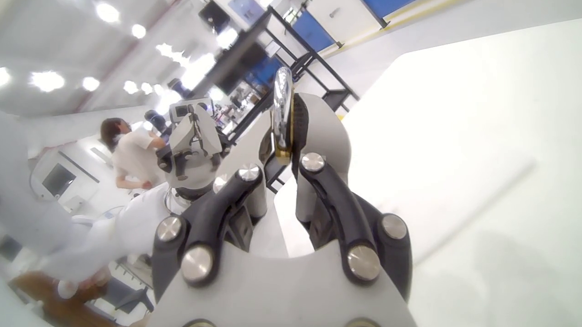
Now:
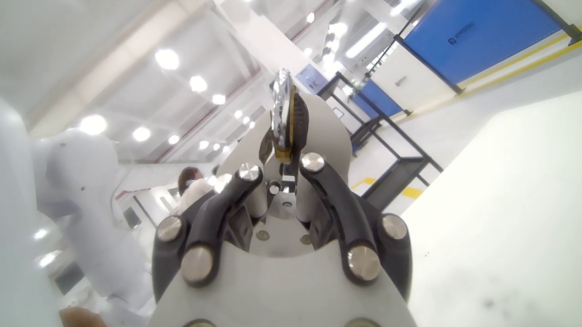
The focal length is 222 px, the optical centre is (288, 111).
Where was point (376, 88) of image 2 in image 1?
[312, 19]
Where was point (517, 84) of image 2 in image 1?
[432, 20]
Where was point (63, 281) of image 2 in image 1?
[5, 249]
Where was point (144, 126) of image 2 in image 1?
[50, 71]
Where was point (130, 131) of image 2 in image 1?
[33, 79]
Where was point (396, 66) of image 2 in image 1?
out of view
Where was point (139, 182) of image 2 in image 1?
[61, 136]
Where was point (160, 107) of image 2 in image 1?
[65, 45]
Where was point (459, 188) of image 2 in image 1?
[361, 119]
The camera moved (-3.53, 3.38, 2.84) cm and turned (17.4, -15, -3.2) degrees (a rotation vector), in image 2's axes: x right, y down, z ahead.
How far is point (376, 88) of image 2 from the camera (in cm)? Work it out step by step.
Match in image 1: (312, 19)
Lens distortion: small
With the camera's turn undone = (312, 19) rotated by (-17.4, 15, 3.2) degrees = (373, 91)
Shift in x = 373 - 376 = -3 px, too small to triangulate
Estimated depth ≈ 359.6 cm
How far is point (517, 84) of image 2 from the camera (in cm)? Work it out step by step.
Match in image 1: (432, 20)
Lens distortion: too large to triangulate
Estimated depth ≈ 171.7 cm
